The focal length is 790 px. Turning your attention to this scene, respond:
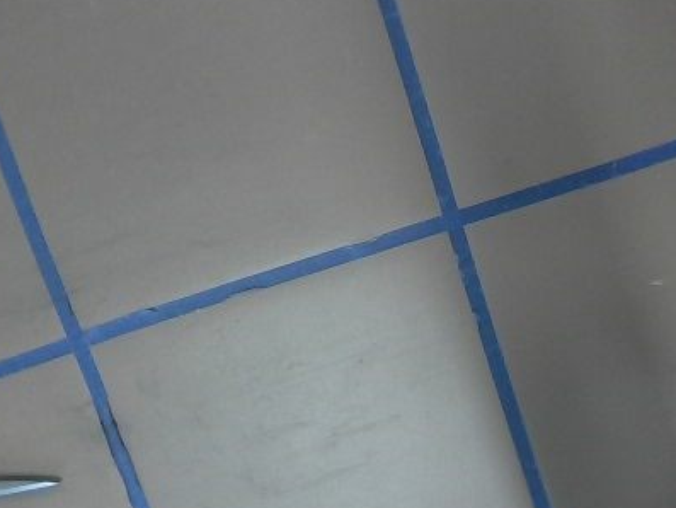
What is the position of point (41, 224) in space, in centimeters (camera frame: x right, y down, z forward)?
(-17.6, -1.7, 49.7)

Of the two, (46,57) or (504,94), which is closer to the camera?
(504,94)

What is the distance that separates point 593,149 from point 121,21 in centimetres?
28.4

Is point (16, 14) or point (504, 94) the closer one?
point (504, 94)

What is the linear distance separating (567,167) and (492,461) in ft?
0.606

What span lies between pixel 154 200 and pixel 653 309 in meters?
0.306

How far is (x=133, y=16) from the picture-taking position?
48.2 cm

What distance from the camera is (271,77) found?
475mm

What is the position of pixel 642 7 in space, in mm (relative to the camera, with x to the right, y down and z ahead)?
(174, -141, 446)

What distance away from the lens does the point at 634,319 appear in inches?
18.06

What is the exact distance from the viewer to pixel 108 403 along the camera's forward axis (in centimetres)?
50.1

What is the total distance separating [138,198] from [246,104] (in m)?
0.085

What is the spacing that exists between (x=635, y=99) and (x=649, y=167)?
4.0cm

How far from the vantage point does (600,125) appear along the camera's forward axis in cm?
45.4

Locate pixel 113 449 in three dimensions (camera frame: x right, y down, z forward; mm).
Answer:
(-140, 122, 503)

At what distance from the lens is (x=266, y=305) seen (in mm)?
485

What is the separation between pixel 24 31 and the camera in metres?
0.490

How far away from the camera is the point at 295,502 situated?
0.492m

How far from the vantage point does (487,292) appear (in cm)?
46.8

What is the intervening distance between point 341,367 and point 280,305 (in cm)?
5.3
